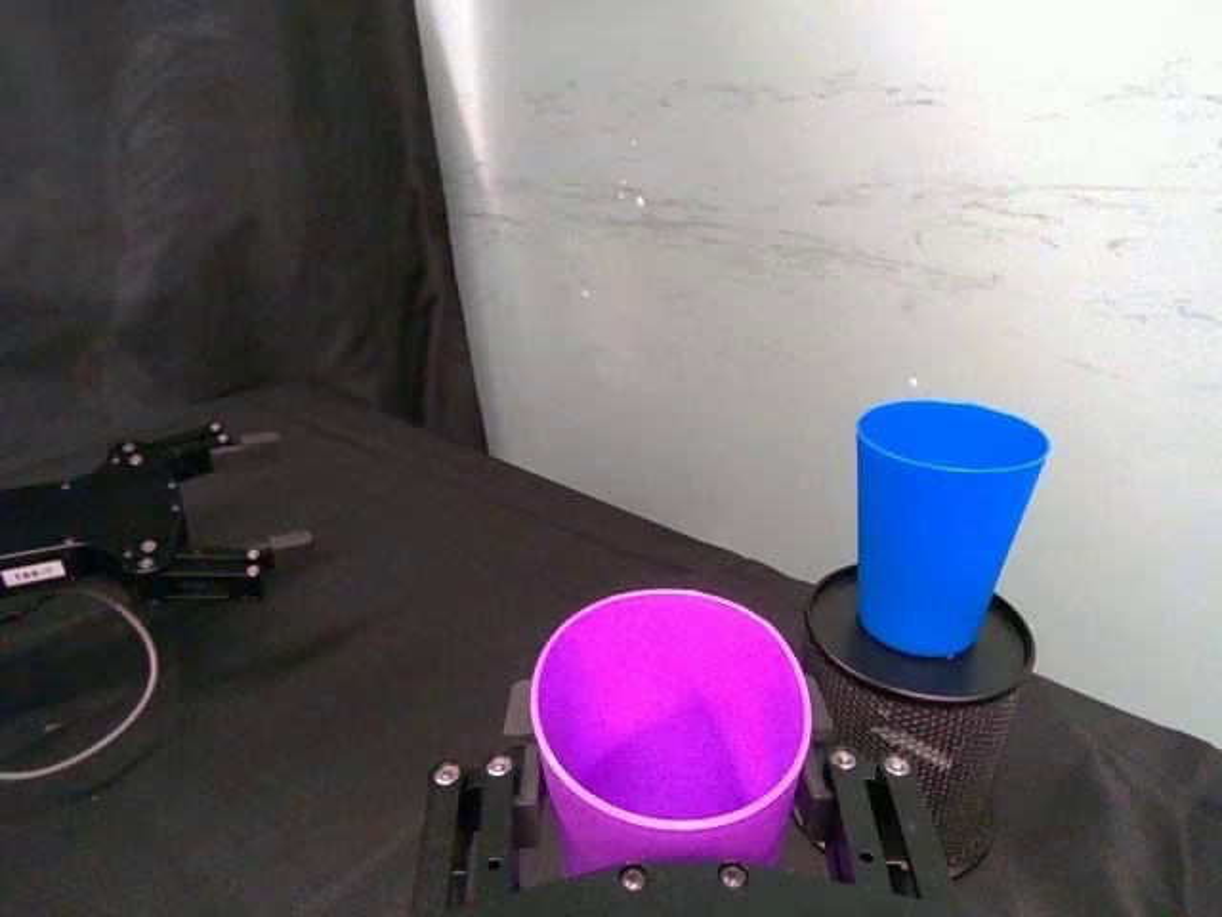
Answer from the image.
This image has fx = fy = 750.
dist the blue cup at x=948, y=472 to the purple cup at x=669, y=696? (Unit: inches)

5.1 inches

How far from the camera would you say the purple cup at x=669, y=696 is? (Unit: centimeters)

16.5 centimeters

